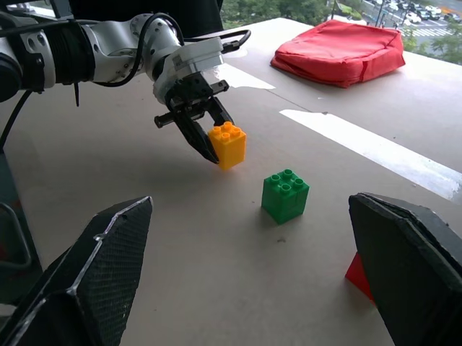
The real-world width of the yellow cube is close to 0.036 meters.
